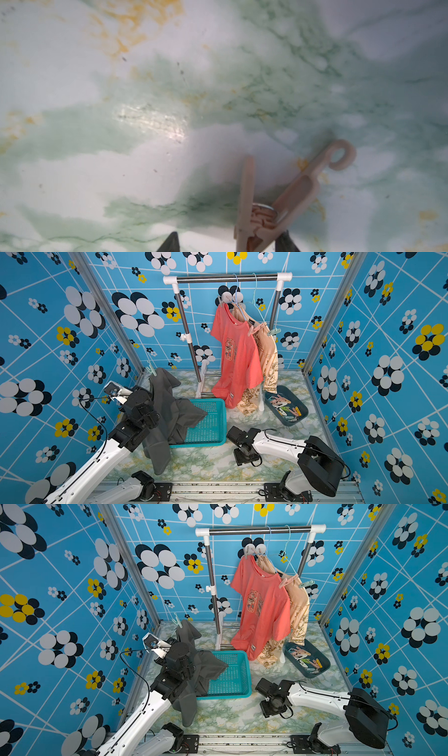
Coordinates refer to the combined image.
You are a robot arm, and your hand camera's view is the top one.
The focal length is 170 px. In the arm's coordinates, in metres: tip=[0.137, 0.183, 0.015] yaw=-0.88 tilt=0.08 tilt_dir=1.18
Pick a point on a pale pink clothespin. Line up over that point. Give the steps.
Pale pink clothespin: at (284, 196)
Spot straight below the gripper: (224, 228)
Error right in the picture: about 0.032 m
Error up in the picture: about 0.026 m
Picture right, in the arm's axes = (cos(yaw), sin(yaw)) = (cos(-0.88), sin(-0.88)) = (0.637, -0.771)
Picture up, in the arm's axes = (-sin(yaw), cos(yaw)) = (0.771, 0.637)
Move = error right * picture right + error up * picture up = 0.032 * (0.637, -0.771) + 0.026 * (0.771, 0.637) = (0.040, -0.008) m
Goal = tip + move = (0.137, 0.183) + (0.040, -0.008) = (0.177, 0.175) m
Length of the move = sqrt(0.040^2 + (-0.008)^2) = 0.041 m
Lined up to begin with (within 0.02 m)? 0.041 >= 0.02, so no
